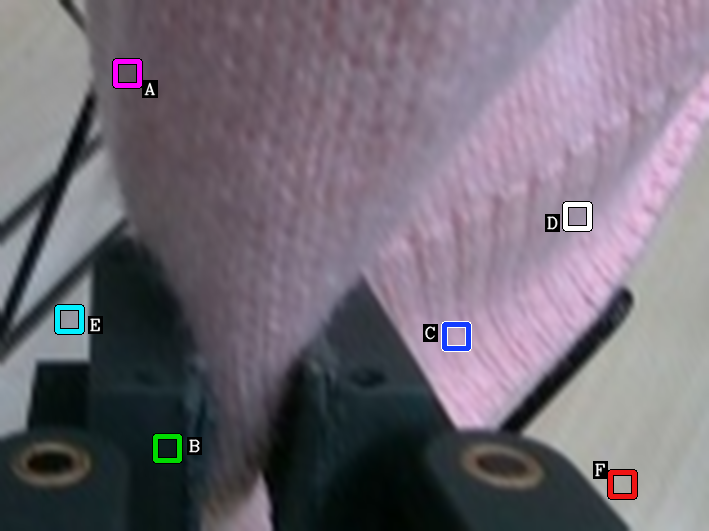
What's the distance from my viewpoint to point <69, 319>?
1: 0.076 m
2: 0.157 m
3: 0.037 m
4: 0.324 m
4
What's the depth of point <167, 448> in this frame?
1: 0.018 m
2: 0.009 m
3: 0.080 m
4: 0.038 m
3
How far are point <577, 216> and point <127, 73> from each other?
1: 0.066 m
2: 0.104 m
2
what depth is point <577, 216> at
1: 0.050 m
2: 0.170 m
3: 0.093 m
2
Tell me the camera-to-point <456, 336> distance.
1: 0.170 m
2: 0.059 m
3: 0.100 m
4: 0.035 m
1
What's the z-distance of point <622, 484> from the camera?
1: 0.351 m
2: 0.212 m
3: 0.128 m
1
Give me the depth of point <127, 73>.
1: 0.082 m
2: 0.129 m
1
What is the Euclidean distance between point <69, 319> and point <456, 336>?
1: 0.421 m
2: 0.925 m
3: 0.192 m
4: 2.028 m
3
